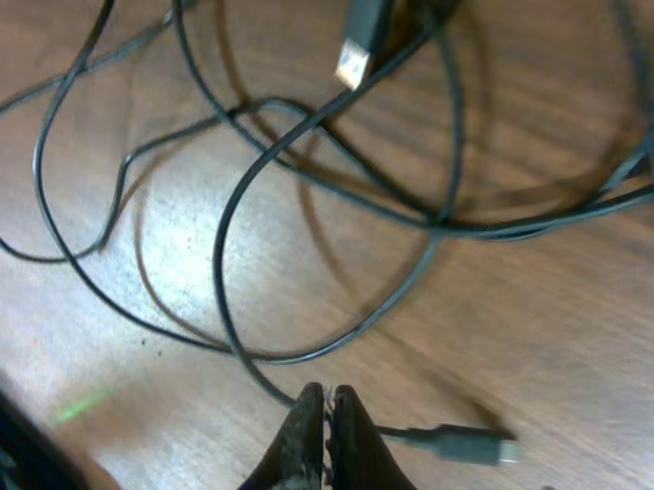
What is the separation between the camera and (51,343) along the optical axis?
1.050 ft

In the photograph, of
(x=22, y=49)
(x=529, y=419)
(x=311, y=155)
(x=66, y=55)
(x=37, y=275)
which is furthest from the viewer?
(x=37, y=275)

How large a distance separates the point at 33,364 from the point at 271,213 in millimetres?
267

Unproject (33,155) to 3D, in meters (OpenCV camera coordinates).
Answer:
(-0.189, -0.057, 0.284)

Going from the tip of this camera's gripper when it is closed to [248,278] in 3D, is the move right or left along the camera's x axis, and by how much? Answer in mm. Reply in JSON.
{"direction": "left", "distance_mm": 38}

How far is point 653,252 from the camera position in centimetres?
12.8

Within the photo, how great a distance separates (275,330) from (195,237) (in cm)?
6.3

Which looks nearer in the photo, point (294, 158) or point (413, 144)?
point (413, 144)

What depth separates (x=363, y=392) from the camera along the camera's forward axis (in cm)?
19.1

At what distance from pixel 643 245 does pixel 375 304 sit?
3.67 inches

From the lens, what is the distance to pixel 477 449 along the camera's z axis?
0.167 metres

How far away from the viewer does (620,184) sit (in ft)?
0.425

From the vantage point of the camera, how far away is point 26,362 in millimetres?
346

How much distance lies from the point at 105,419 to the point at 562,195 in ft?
1.016

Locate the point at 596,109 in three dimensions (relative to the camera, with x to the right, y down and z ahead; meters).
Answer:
(0.080, -0.040, 0.129)

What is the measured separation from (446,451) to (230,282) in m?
0.122

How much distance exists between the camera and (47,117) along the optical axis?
0.883 ft

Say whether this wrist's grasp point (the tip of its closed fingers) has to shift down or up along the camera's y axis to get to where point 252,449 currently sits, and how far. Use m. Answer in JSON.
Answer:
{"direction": "down", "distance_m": 0.074}

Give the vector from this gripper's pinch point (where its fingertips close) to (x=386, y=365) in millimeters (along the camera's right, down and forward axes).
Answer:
(23, 15, 88)

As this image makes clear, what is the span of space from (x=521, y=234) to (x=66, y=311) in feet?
0.955

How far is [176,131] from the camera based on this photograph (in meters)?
0.218

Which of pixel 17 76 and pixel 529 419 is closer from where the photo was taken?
pixel 529 419

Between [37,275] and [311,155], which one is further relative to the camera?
[37,275]

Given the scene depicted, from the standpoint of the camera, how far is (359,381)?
191 mm

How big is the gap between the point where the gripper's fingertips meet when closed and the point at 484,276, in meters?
0.085

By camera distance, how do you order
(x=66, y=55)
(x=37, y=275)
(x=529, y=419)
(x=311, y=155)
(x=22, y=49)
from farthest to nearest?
1. (x=37, y=275)
2. (x=22, y=49)
3. (x=66, y=55)
4. (x=311, y=155)
5. (x=529, y=419)

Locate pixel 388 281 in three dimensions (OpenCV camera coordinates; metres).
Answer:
(0.025, 0.014, 0.174)
